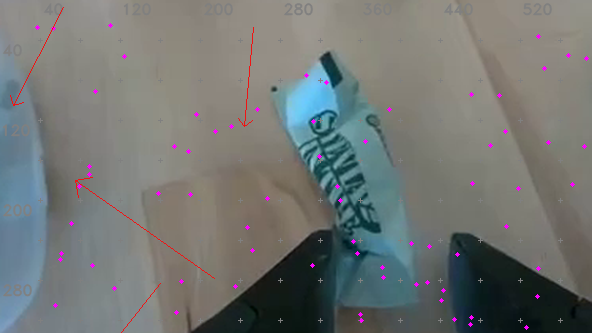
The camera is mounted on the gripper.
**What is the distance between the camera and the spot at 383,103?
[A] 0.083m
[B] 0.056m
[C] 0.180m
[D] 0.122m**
[D]

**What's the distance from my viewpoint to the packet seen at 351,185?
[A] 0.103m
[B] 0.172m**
[A]

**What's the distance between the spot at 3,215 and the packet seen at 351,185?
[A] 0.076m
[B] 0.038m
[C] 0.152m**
[A]

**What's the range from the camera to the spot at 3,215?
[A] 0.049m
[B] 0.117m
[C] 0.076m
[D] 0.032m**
[B]

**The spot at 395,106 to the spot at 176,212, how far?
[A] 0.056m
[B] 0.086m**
[A]

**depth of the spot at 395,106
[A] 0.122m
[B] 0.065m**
[A]

